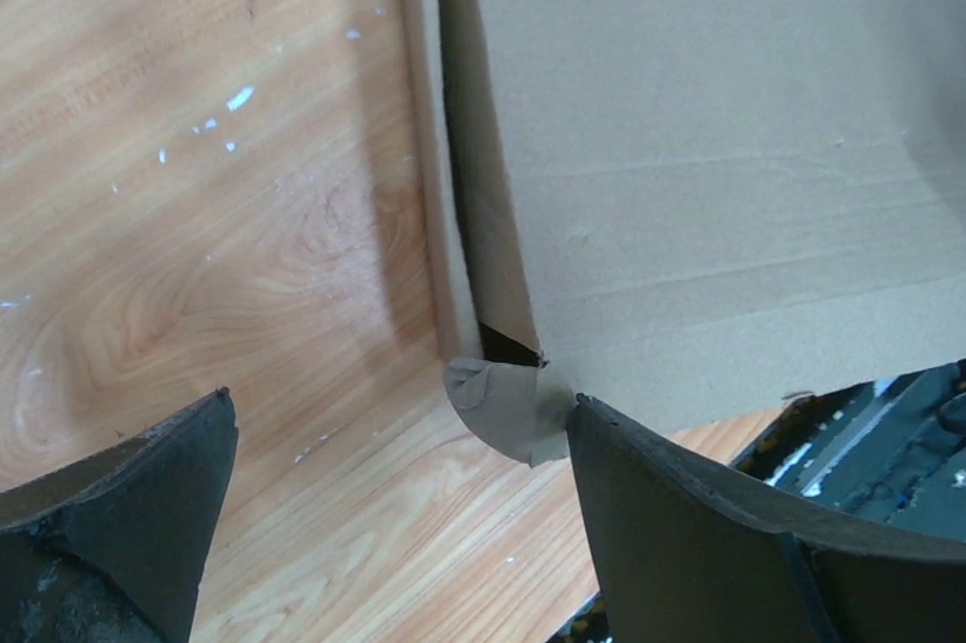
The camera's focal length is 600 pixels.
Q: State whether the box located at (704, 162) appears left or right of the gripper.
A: right
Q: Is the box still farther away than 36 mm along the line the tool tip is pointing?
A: yes
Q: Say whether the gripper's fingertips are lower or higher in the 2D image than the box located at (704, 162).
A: lower
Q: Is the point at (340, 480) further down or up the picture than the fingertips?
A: down
